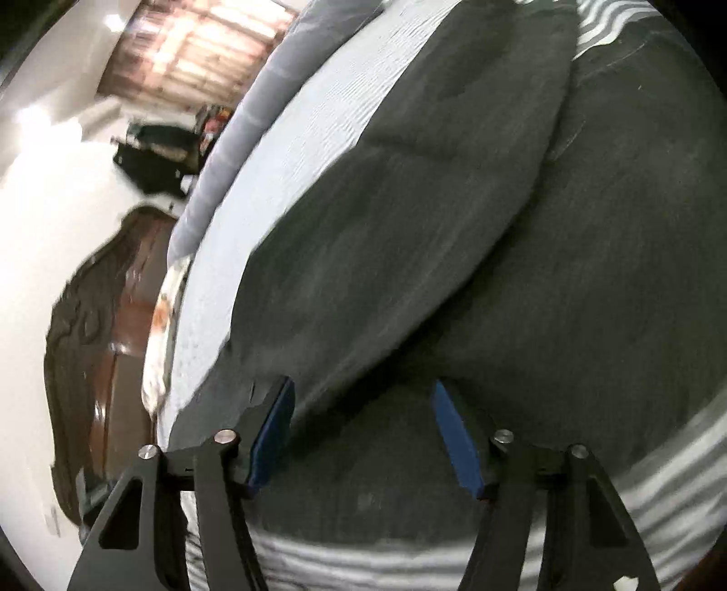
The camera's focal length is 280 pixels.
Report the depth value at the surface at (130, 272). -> 4.2 ft
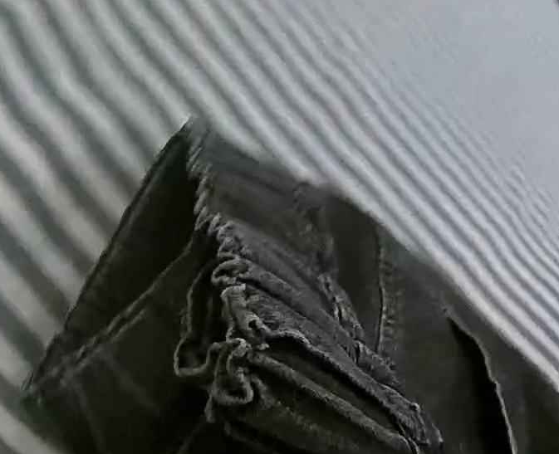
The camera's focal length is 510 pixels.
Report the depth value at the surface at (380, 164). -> 0.9 ft
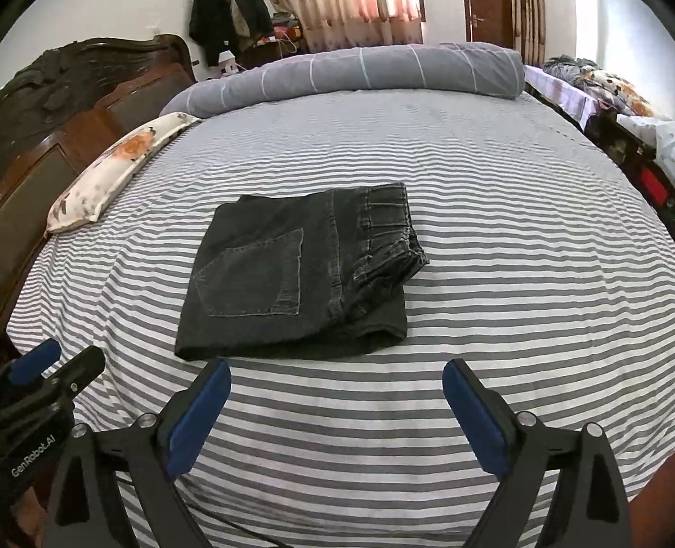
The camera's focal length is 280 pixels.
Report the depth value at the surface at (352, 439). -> 0.7 ft
